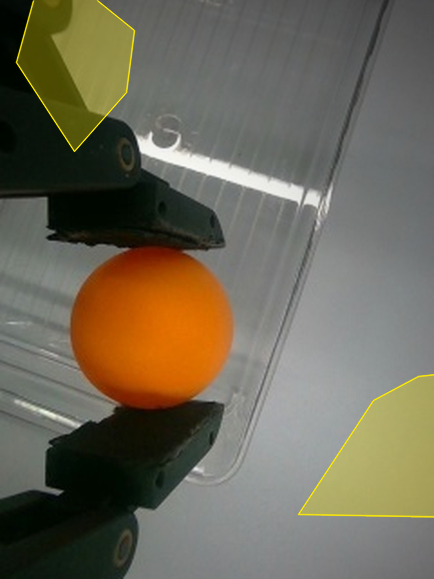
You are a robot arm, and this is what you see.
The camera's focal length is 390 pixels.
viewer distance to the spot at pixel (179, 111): 0.208 metres.
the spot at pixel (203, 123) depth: 0.206 metres.
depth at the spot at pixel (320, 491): 0.185 metres.
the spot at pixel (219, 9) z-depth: 0.212 metres.
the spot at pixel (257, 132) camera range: 0.203 metres.
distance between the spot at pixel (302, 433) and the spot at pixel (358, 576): 0.069 metres.
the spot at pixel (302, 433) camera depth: 0.188 metres.
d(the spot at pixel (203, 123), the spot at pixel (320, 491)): 0.192 metres.
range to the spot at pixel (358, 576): 0.180 metres.
